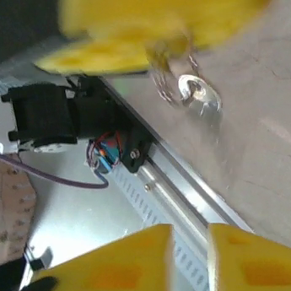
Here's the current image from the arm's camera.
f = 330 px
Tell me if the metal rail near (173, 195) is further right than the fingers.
No
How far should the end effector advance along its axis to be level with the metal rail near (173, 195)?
267 mm
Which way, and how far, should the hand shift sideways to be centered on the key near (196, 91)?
Right by 10 mm
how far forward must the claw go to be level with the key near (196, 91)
287 mm
